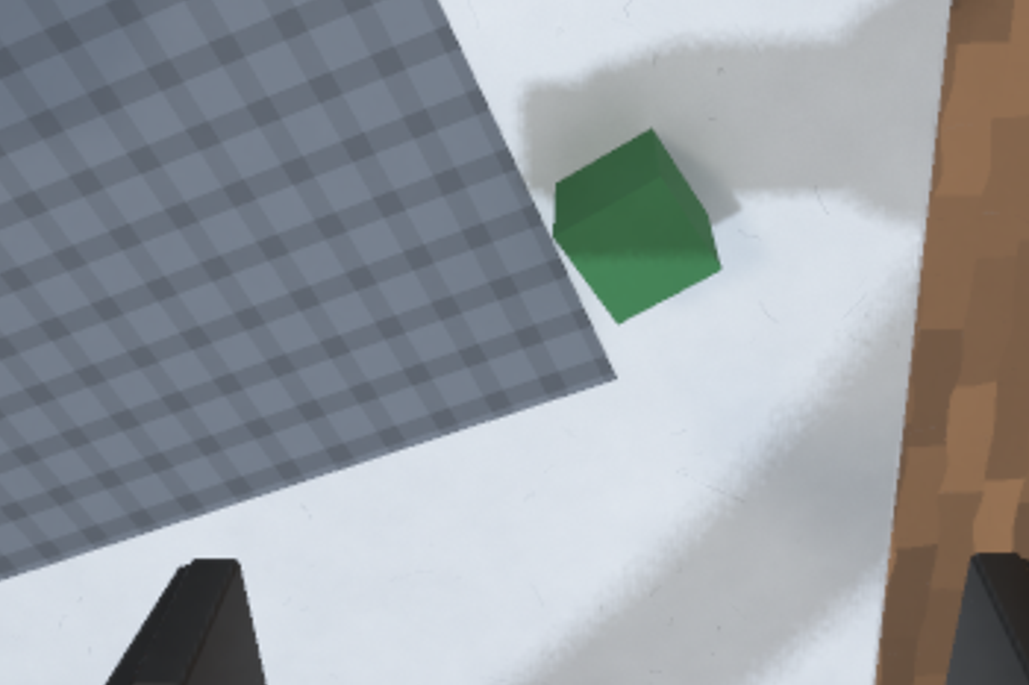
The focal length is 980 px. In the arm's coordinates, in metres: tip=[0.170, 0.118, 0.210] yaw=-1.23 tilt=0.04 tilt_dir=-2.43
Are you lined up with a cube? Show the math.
Cube: pixel (633, 227)
Going straight down, the gripper lands at: (592, 229)
Gap right in the picture ≈ 0.010 m
Gap up in the picture ≈ 0.001 m
Picture right, in the arm's axes = (cos(yaw), sin(yaw)) = (cos(-1.23), sin(-1.23)) = (0.334, -0.942)
Picture up, in the arm's axes = (-sin(yaw), cos(yaw)) = (0.942, 0.334)
Move = gap right · picture right + gap up · picture up = 0.010 · (0.334, -0.942) + 0.001 · (0.942, 0.334) = (0.004, -0.009) m
Goal = tip + move = (0.170, 0.118) + (0.004, -0.009) = (0.174, 0.109) m
Distance to move = √(0.004² + (-0.009)²) = 0.010 m
Lined up (within 0.02 m)? 0.010 < 0.02, so yes
